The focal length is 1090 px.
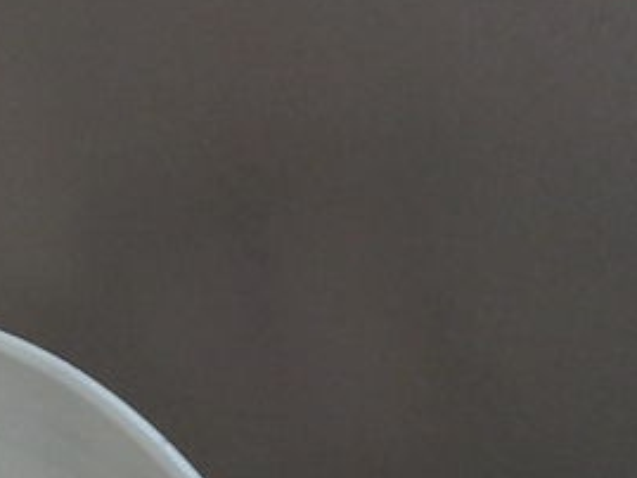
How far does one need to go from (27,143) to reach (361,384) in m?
0.108

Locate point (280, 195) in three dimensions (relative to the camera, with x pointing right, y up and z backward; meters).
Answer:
(-0.009, 0.010, -0.247)

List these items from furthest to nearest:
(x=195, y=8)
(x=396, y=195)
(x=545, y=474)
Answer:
(x=195, y=8) → (x=396, y=195) → (x=545, y=474)

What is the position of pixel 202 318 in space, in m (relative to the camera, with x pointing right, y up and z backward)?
(-0.026, -0.018, -0.245)

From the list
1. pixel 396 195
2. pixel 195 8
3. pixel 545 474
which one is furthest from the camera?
pixel 195 8

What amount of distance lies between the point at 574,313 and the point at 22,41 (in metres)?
0.156

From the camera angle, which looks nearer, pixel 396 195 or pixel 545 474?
pixel 545 474

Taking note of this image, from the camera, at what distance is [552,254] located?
0.224 metres

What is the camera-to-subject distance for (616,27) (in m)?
0.233

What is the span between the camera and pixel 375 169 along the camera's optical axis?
0.242 m

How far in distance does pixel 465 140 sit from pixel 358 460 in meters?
0.071

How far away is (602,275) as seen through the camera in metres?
0.219

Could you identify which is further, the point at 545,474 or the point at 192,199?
the point at 192,199

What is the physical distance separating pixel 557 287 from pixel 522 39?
5.5cm

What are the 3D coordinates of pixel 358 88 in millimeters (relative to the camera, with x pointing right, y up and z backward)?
(9, 33, -248)

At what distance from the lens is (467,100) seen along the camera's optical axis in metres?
0.239

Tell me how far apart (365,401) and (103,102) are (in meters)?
0.101

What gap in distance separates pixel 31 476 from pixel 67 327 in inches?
2.35

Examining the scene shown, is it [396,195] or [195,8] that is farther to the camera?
[195,8]

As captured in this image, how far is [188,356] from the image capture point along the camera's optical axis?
0.798ft

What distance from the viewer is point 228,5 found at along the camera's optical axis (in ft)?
0.872

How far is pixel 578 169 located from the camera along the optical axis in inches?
8.93

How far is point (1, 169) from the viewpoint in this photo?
0.901ft
